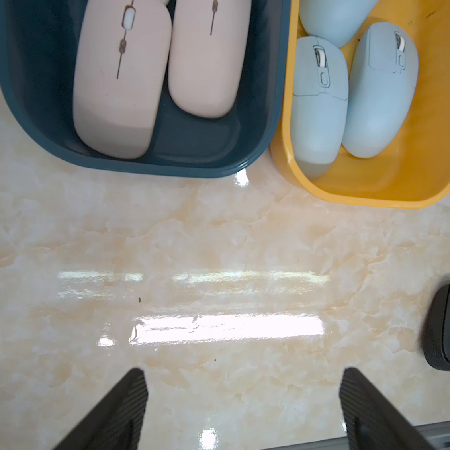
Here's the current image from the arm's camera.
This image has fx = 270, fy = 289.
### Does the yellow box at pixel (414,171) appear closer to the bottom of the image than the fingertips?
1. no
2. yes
1

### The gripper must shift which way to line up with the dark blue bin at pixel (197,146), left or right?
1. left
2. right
1

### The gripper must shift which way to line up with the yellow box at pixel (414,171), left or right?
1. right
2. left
1

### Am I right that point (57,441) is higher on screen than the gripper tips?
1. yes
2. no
2

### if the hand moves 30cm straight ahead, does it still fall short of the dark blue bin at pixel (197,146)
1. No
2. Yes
1

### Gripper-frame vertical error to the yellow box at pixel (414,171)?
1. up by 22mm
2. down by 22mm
1

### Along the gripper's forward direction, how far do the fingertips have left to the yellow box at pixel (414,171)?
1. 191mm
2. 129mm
1

